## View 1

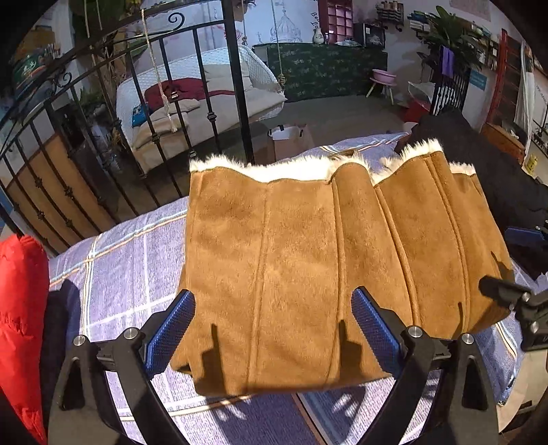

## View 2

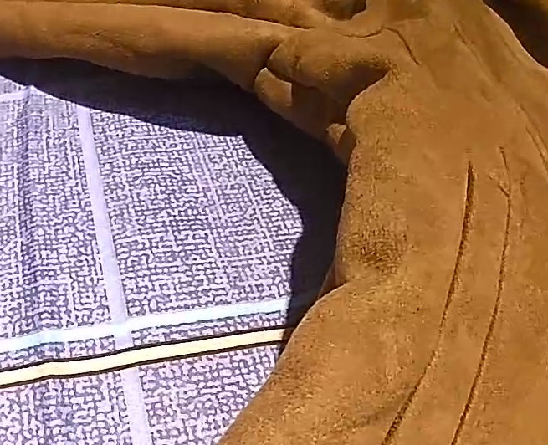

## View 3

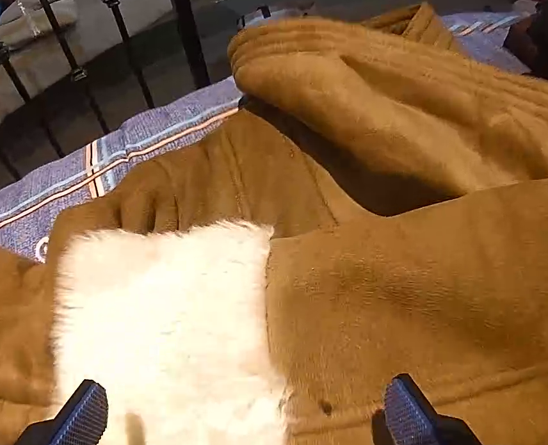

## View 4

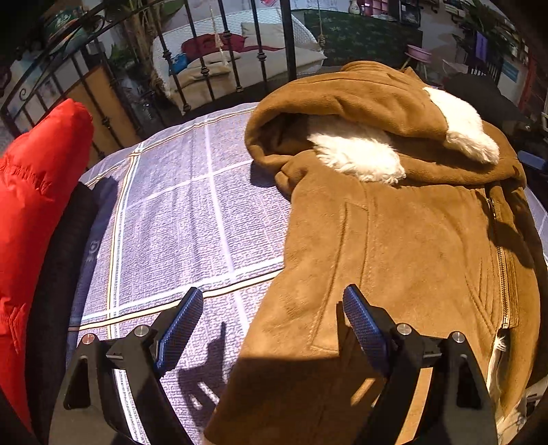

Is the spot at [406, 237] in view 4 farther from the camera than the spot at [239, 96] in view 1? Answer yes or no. no
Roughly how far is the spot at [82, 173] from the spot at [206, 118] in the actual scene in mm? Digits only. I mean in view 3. 116
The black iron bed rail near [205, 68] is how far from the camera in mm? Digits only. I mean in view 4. 567
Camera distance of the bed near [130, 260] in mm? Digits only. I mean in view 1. 307
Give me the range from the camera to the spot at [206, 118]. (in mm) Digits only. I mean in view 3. 321
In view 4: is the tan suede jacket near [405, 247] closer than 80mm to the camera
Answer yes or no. no
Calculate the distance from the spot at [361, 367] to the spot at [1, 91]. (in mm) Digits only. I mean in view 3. 1176
